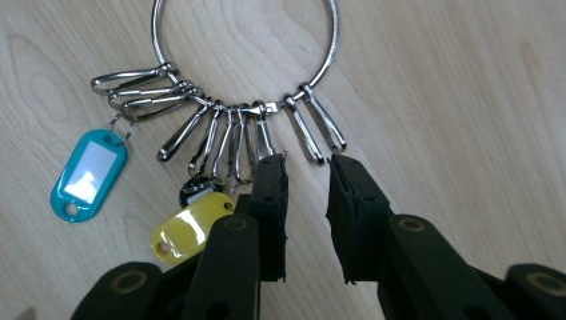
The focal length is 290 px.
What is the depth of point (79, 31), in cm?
13.2
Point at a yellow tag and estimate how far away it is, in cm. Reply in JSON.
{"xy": [190, 227], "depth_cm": 13.7}
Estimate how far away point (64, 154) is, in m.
0.135
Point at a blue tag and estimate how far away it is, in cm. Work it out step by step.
Position in the image: (90, 175)
Endpoints: (64, 219), (112, 132)
Apparent size = √((112 - 64)² + (219 - 132)²) = 99 px
Physical size ≈ 4.7 cm
Depth = focal length × physical size / apparent size = 290 × 4.7 / 99 = 13.8 cm
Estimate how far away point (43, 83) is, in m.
0.132
